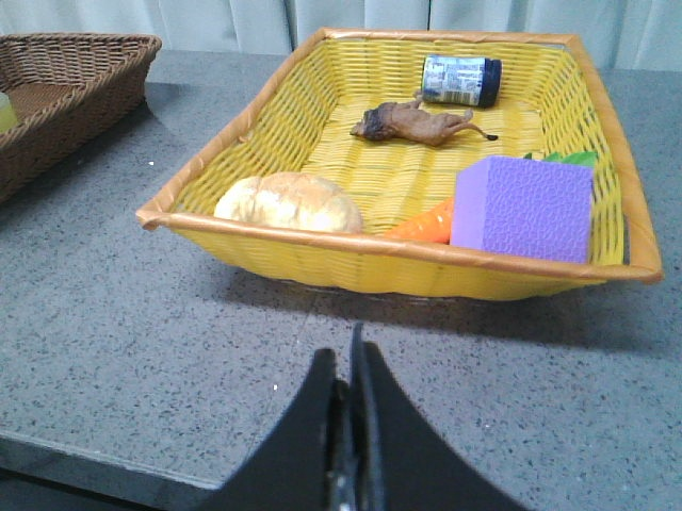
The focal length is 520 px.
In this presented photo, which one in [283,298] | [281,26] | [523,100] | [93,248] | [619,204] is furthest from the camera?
[281,26]

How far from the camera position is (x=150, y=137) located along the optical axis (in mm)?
566

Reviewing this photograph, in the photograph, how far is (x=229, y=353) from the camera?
0.318m

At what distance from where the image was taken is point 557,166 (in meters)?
0.294

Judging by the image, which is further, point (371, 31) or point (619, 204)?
point (371, 31)

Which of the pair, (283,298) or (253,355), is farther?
(283,298)

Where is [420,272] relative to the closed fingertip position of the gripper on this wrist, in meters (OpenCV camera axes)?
(0.044, -0.016, 0.179)

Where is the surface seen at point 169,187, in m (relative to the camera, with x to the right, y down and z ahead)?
(-0.109, -0.036, 0.342)

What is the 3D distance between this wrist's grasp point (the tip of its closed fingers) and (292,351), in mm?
206

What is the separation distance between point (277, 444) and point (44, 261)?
0.387m

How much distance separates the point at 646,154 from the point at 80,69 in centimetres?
64.3

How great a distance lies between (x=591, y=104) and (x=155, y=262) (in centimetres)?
35.8

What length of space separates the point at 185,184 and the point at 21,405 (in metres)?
0.159

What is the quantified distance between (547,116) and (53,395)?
47.5 centimetres

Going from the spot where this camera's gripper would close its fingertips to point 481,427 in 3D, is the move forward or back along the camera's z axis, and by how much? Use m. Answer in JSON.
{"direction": "forward", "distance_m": 0.155}

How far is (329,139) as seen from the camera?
0.521 meters

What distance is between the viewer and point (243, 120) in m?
0.445

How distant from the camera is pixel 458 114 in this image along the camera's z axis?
549mm

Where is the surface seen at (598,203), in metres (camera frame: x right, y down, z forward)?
(0.168, -0.025, 0.341)

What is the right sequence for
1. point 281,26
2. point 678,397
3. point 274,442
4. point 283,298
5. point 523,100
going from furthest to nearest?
1. point 281,26
2. point 523,100
3. point 283,298
4. point 678,397
5. point 274,442

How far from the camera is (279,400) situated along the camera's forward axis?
290 mm

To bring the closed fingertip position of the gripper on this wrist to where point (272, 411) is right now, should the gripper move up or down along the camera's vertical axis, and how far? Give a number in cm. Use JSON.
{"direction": "down", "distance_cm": 5.9}

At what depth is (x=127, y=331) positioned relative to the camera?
1.103ft

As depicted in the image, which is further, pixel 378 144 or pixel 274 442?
pixel 378 144

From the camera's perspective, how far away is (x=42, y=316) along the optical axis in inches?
13.83

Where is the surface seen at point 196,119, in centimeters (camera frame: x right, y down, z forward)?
(-16.1, -14.1, 60.1)

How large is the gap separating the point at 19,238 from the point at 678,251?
499 millimetres
